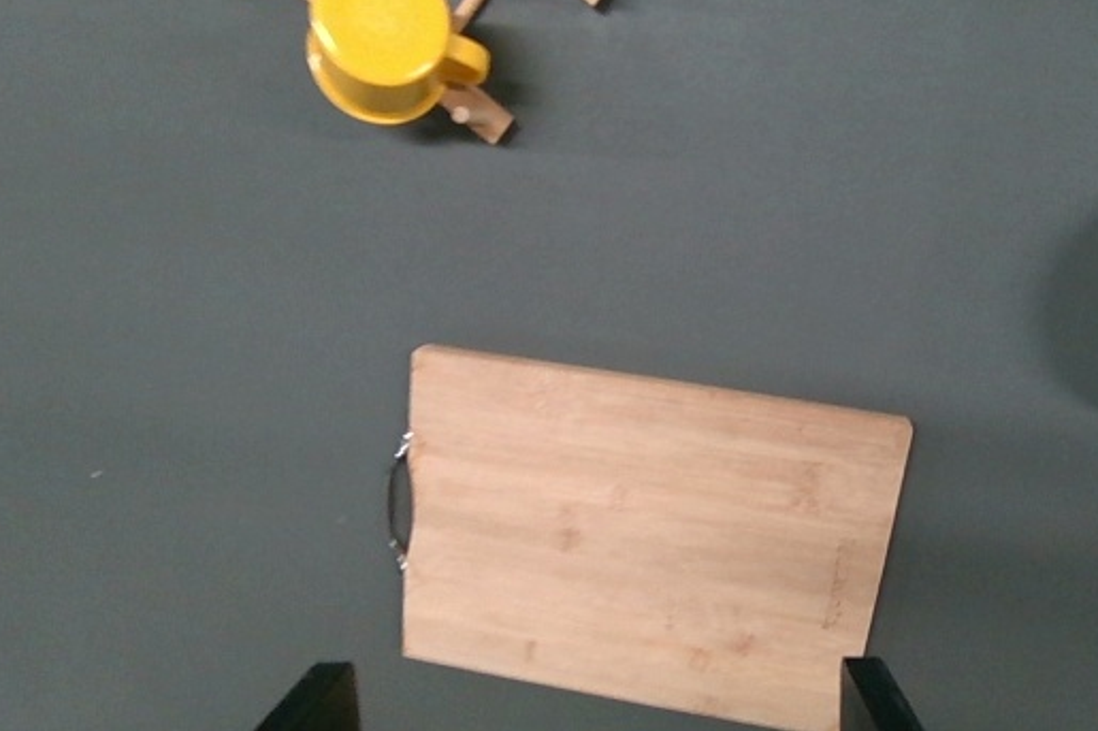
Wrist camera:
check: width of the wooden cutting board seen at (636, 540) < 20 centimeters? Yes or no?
No.
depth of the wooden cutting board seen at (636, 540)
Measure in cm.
56.5
